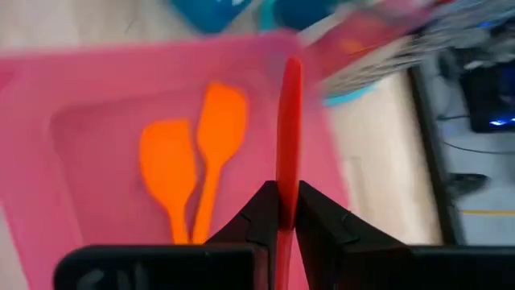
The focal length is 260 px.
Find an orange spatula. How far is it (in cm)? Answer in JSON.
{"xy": [166, 157], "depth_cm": 20.7}
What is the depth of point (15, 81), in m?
0.172
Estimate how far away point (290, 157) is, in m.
0.087
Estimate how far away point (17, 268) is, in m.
0.162
